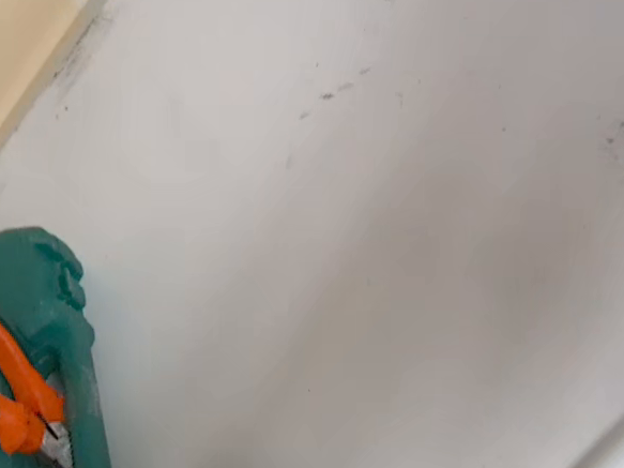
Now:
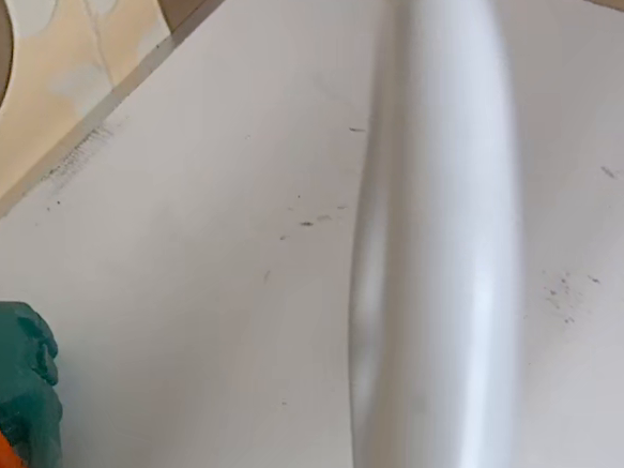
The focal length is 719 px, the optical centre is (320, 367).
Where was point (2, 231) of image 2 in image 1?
[15, 148]
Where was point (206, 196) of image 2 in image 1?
[217, 80]
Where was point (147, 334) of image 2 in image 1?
[170, 242]
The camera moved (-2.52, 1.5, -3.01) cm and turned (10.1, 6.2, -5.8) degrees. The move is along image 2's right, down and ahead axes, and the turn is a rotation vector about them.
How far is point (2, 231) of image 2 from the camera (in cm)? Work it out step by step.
Match in image 1: (15, 148)
Lens distortion: small, but non-square pixels can throw off triangulation
Depth: about 55.2 cm
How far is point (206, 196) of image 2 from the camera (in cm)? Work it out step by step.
Match in image 1: (217, 80)
Lens distortion: small, but non-square pixels can throw off triangulation
Depth: about 55.5 cm
